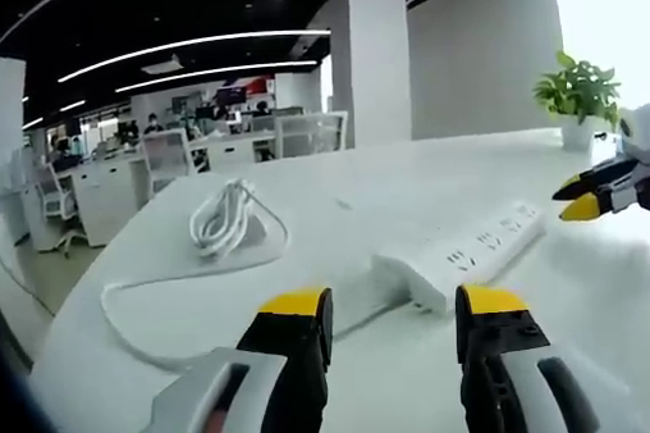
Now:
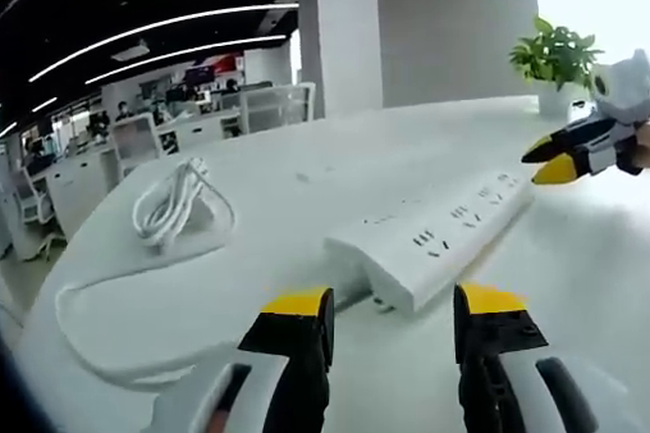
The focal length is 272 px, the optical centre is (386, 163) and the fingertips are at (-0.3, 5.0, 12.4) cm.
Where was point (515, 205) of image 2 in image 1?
[531, 232]
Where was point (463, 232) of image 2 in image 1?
[487, 253]
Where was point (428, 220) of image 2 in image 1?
[459, 243]
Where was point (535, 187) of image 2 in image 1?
[559, 222]
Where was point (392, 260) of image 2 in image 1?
[429, 271]
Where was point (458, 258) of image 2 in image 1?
[482, 272]
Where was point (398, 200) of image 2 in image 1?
[434, 227]
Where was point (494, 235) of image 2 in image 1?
[513, 256]
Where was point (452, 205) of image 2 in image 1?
[479, 231]
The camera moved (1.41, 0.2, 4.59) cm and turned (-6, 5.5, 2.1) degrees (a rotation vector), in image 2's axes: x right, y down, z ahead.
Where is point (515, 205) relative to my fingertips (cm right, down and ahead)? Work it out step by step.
Match in image 1: (531, 232)
Lens distortion: too large to triangulate
Depth ≈ 23.4 cm
Right of the camera ≈ 12.1 cm
Down from the camera ≈ 3.9 cm
Offset = (right, down, depth) − fingertips = (12.1, 3.9, 23.4) − (-0.3, 5.0, 12.4) = (12.4, -1.1, 11.0) cm
Between the fingers? no
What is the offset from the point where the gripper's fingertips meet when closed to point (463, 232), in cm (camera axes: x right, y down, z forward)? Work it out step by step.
Match in image 1: (487, 253)
Lens distortion: too large to triangulate
Depth ≈ 18.3 cm
Right of the camera ≈ 5.5 cm
Down from the camera ≈ 4.9 cm
Offset = (right, down, depth) − fingertips = (5.5, 4.9, 18.3) − (-0.3, 5.0, 12.4) = (5.8, -0.1, 5.9) cm
Between the fingers? no
